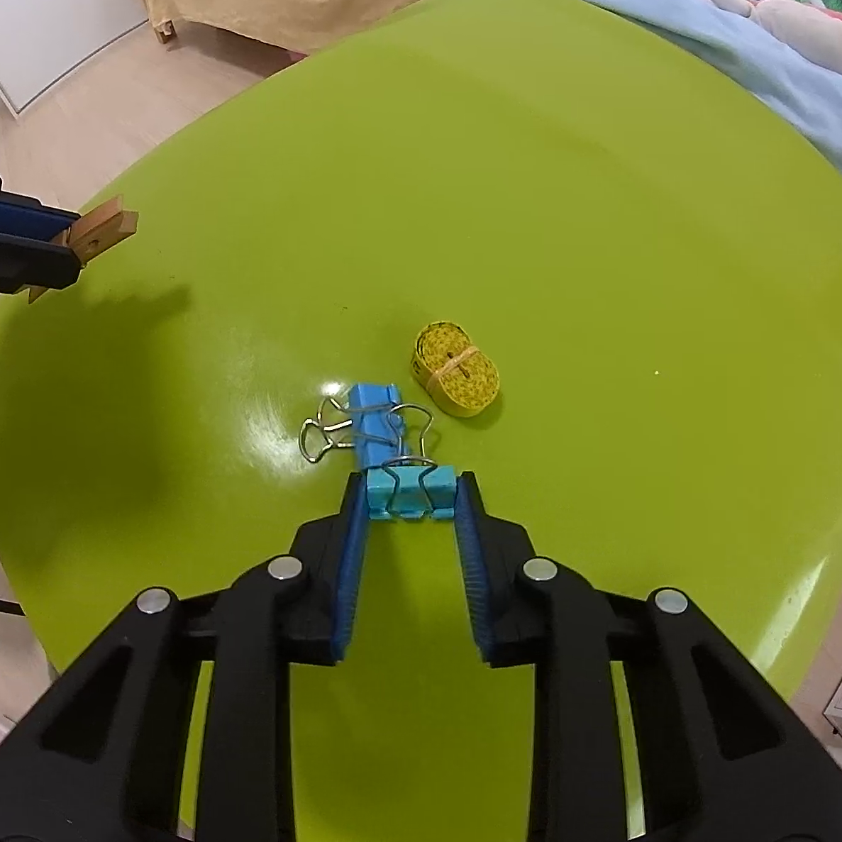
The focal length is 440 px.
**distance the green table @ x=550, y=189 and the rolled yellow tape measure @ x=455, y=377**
about 10.8 centimeters

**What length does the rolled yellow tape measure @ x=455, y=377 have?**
about 3.1 centimeters

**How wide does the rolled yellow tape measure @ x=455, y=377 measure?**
about 2.1 centimeters

